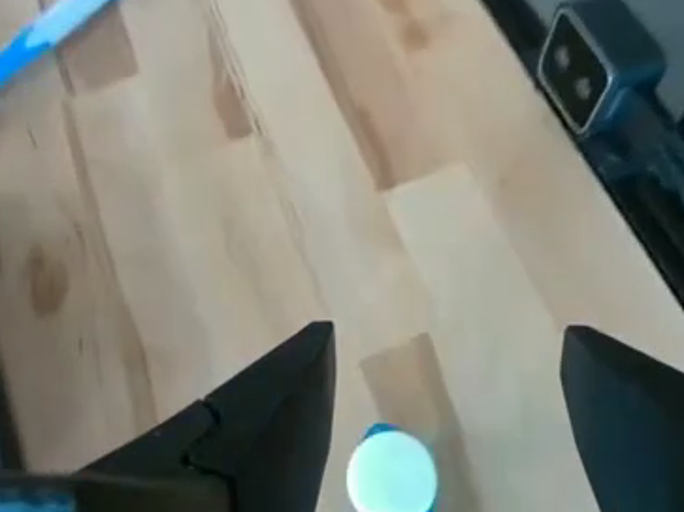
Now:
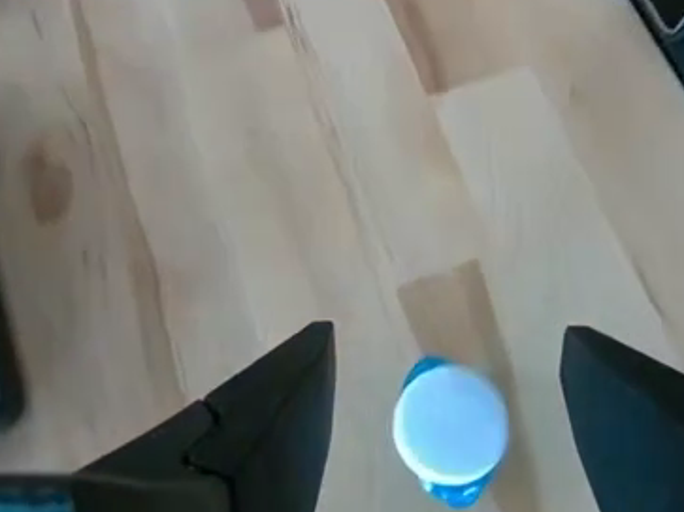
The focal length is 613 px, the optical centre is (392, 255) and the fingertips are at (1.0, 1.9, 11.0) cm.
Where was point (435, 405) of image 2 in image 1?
[385, 459]
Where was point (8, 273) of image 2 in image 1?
[11, 364]
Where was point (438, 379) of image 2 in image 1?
[386, 440]
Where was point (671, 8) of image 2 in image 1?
[579, 112]
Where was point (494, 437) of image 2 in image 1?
[430, 489]
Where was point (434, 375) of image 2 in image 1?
[383, 437]
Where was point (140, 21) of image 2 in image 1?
[126, 135]
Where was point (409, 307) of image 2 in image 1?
[370, 376]
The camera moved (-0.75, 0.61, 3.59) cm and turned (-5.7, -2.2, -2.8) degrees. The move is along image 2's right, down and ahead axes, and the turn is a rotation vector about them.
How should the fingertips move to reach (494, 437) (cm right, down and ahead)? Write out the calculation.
Match in image 1: (430, 489)
Lens distortion: small
Without the rotation = (430, 489) rotated by (5.7, 2.2, 2.8) degrees = (442, 424)
Disparity in x = 442 - 494 = -52 px
Pixels from centre = 442 - 392 = 50 px
Depth = (focal length * move right - pixels from centre * move ahead) / disparity = (613 * (-0.75) - 50 * 3.59) / (-52) = (-459.75 - 179.5) / (-52) = -639.25 / (-52) = 12.3 cm
Right of the camera = (x - centre x) * depth / focal length = (494 - 392) * 12.3 / 613 = 2.0 cm
Down from the camera = (y - centre y) * depth / focal length = (437 - 255) * 12.3 / 613 = 3.7 cm
From the fingertips = (right, down, depth) - fingertips = (2.0, 3.7, 12.3) - (1.0, 1.9, 11.0) = (1.0, 1.8, 1.3) cm
Would the fingertips close on that exact spot? no
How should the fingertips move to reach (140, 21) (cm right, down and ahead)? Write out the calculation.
Match in image 1: (126, 135)
Lens distortion: small
Without the rotation = (126, 135) rotated by (5.7, 2.2, 2.8) degrees = (155, 60)
Disparity in y = 60 - 21 = 39 px
Pixels from centre = 60 - 255 = -195 px
Depth = (focal length * move down - pixels from centre * move ahead) / disparity = (613 * 0.61 - (-195) * 3.59) / 39 = (373.93 - (-700.05)) / 39 = 1073.98 / 39 = 27.5 cm
Right of the camera: about -11.4 cm
Down from the camera: about -10.6 cm
From the fingertips = (right, down, depth) - fingertips = (-11.4, -10.6, 27.5) - (1.0, 1.9, 11.0) = (-12.4, -12.5, 16.5) cm
Would the fingertips close on that exact spot? no
